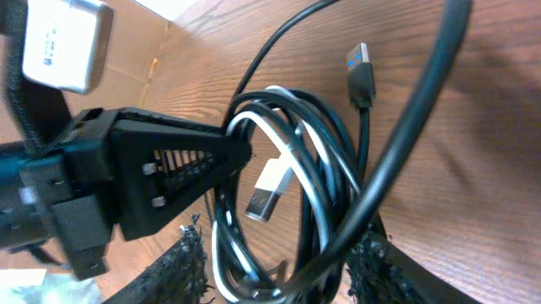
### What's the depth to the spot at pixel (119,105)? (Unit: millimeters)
Approximately 813 mm.

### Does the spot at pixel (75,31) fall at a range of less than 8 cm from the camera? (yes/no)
no

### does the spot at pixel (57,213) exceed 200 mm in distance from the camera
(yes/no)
no

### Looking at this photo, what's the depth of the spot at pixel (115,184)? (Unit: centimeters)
Close to 13.9 cm.

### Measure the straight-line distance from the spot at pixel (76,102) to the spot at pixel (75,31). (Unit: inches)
30.7 in

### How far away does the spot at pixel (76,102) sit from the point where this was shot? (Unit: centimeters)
Close to 74.6 cm.

